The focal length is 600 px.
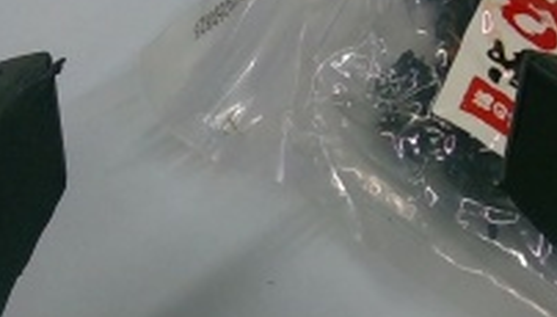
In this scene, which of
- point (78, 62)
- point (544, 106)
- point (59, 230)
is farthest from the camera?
point (78, 62)

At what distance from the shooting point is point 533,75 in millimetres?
97

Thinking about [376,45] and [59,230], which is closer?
[59,230]

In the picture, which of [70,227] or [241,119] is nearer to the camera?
[70,227]

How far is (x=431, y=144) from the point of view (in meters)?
0.164

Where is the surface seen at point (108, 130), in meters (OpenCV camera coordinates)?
(-0.048, -0.008, 0.166)

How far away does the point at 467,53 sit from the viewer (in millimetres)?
176

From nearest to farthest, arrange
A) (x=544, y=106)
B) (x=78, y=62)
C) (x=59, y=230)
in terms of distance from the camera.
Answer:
(x=544, y=106) < (x=59, y=230) < (x=78, y=62)

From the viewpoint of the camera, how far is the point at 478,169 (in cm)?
16.4

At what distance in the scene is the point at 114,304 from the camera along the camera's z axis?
0.147 metres

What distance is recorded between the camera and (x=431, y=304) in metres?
0.165

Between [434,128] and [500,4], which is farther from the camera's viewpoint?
[500,4]

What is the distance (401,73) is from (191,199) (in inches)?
2.73

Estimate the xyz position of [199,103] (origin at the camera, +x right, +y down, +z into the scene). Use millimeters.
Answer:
(-23, -17, 177)

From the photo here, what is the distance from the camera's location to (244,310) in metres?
0.154

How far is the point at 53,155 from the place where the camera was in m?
0.096

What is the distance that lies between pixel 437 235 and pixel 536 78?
0.274ft

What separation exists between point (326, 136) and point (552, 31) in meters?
0.080

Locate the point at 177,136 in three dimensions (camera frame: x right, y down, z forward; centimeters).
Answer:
(-2.9, -0.7, 17.1)

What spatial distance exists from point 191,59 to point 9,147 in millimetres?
105

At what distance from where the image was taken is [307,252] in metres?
0.164

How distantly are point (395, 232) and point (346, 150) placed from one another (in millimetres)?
27

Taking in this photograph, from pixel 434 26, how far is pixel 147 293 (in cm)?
11.4
